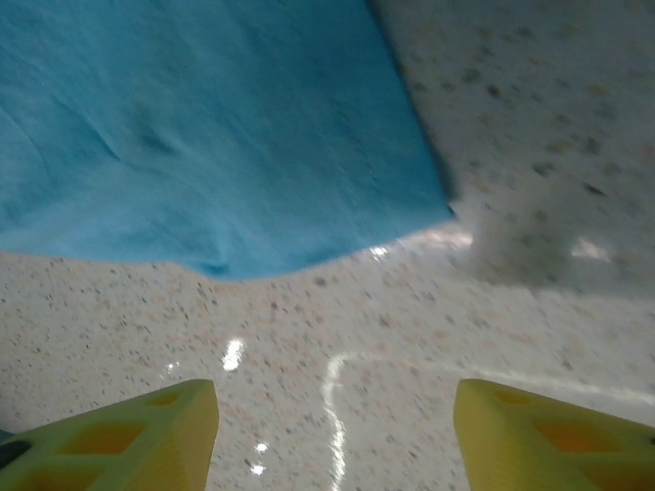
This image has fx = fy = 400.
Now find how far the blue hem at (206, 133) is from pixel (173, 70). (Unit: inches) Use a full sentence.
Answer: distance from pixel (173, 70) to the blue hem at (206, 133) is roughly 0.7 in
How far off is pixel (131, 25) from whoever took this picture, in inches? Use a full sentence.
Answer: In this image, the depth of pixel (131, 25) is roughly 3.9 in.
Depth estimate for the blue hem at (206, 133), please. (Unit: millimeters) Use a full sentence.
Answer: In this image, the depth of the blue hem at (206, 133) is roughly 109 mm.
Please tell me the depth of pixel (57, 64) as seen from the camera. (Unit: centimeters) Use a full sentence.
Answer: Pixel (57, 64) is at a depth of 10.8 cm.
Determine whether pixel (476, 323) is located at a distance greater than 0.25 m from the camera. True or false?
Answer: false
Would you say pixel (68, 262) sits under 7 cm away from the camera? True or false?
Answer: false
